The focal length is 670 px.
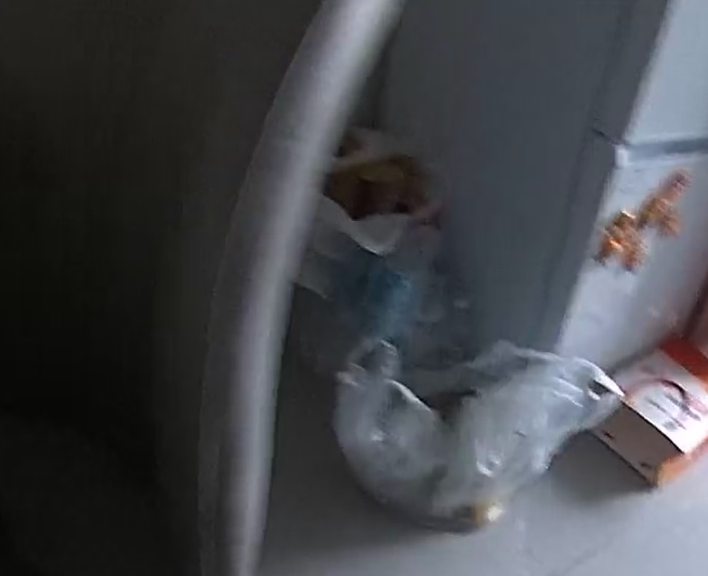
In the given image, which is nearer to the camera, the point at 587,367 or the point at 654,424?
the point at 587,367

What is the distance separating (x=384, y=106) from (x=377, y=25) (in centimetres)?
93.5

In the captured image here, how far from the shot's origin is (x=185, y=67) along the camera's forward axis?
0.358m

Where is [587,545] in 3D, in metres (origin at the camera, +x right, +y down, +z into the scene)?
(0.364, 0.406, 0.953)

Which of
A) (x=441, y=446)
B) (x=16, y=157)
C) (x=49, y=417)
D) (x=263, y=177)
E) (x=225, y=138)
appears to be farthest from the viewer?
(x=441, y=446)

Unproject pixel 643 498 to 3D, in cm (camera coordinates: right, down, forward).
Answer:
(49.4, 35.7, 102.5)

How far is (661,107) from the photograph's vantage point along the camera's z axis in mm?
770

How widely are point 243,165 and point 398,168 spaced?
0.875 metres

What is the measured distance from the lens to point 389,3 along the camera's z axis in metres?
0.300

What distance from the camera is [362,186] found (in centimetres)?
109.1

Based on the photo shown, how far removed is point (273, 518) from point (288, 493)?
51 millimetres

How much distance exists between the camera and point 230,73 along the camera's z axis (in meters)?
0.304

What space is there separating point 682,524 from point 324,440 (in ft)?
2.087

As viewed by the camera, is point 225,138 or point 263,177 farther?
point 225,138

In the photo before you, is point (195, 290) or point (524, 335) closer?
point (195, 290)

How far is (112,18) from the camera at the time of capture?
1.419ft

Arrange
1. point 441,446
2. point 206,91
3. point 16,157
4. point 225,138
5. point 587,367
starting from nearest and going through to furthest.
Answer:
1. point 225,138
2. point 206,91
3. point 16,157
4. point 587,367
5. point 441,446

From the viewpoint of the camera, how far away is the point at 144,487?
19.74 inches

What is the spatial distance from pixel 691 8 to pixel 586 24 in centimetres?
13.6

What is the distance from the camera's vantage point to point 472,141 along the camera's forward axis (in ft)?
3.359

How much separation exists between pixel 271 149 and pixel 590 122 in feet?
2.178

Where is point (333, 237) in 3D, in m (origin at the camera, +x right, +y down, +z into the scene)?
(-0.031, -0.075, 0.989)

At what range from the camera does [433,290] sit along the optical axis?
3.465 ft
